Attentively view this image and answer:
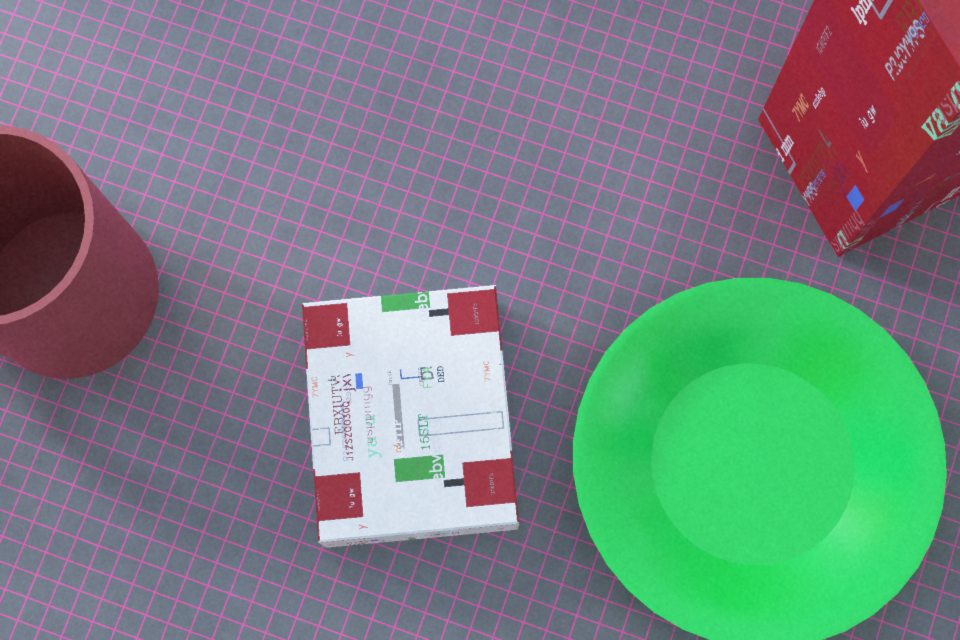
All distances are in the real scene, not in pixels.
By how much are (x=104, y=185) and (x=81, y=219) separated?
18 millimetres

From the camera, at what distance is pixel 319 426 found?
575 mm

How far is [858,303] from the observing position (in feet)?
2.005

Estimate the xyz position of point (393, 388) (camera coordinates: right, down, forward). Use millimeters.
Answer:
(-33, 26, 577)

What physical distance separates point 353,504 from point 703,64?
236mm

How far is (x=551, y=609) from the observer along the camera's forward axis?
0.587 meters

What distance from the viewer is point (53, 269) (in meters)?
0.616

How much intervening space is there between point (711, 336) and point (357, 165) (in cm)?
16.2

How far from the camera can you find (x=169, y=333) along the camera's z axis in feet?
2.012

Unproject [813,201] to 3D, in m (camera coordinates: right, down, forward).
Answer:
(0.135, -0.048, 0.610)

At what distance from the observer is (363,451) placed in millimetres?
572

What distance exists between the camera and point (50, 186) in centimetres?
58.6

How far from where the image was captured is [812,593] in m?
0.575

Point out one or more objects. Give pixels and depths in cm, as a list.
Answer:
- box (409, 417): 57.5 cm

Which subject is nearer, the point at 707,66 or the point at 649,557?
the point at 649,557

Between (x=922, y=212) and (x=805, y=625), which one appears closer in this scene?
(x=805, y=625)

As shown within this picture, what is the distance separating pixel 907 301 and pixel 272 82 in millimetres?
277

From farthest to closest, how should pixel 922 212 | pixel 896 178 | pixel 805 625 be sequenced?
pixel 922 212 → pixel 805 625 → pixel 896 178
